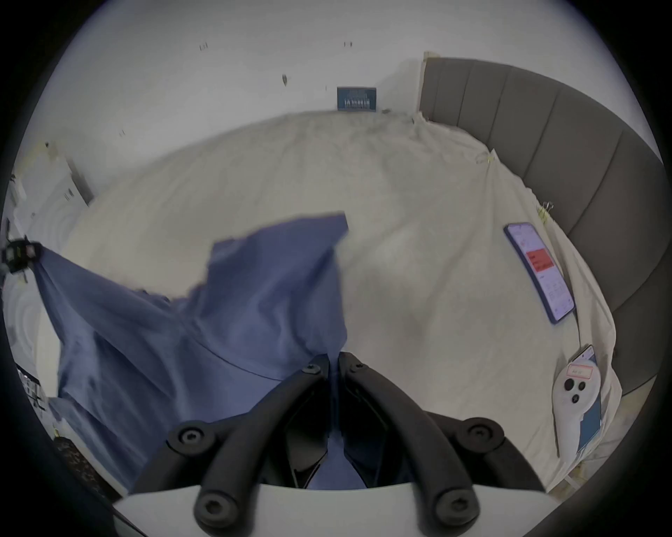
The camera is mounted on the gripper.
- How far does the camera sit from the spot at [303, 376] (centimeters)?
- 7.9 cm
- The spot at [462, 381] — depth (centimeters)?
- 13.4 cm
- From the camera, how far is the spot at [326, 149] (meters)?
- 0.369 m
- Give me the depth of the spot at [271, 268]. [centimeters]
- 18.8 cm
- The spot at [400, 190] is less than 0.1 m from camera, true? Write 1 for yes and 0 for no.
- 0
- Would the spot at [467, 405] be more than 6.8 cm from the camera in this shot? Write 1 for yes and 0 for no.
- 1
